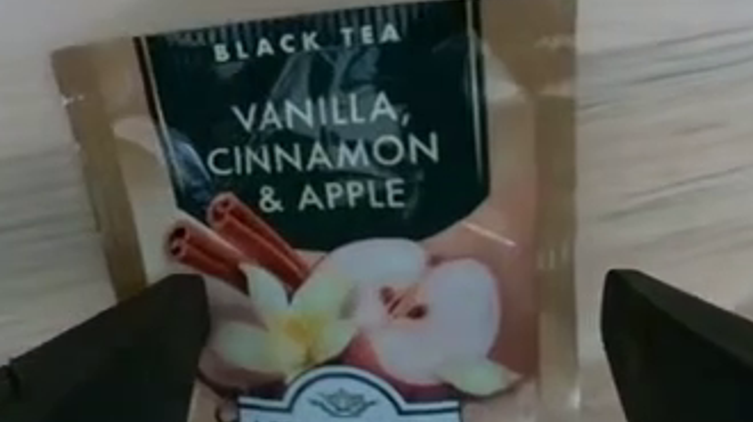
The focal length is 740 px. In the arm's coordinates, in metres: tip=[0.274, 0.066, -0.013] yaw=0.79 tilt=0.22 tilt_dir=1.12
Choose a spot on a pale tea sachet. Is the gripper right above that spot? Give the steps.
Pale tea sachet: at (334, 277)
Where the gripper would land: (406, 308)
Gap right in the picture ≈ -0.012 m
Gap up in the picture ≈ 0.009 m
Picture right, in the arm's axes = (cos(yaw), sin(yaw)) = (cos(0.79), sin(0.79)) = (0.704, 0.710)
Picture up, in the arm's axes = (-sin(yaw), cos(yaw)) = (-0.710, 0.704)
Move = gap right × picture right + gap up × picture up = -0.012 × (0.704, 0.710) + 0.009 × (-0.710, 0.704) = (-0.015, -0.002) m
New position = tip + move = (0.274, 0.066) + (-0.015, -0.002) = (0.259, 0.064) m
Length of the move = √((-0.015)² + (-0.002)²) = 0.015 m
Lined up (within 0.02 m)? 0.015 < 0.02, so yes
